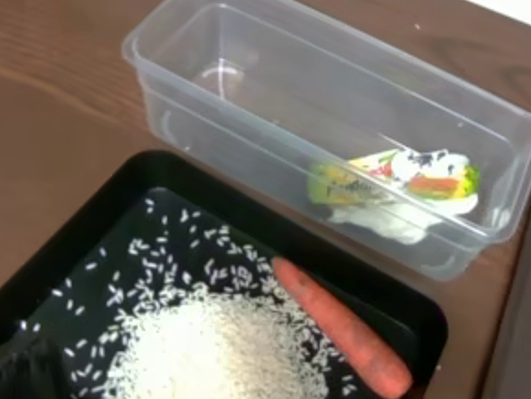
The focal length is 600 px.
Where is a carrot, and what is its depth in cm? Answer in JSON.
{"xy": [370, 355], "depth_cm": 41.1}
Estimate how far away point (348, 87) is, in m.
0.531
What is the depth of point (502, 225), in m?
0.416
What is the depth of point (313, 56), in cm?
52.4
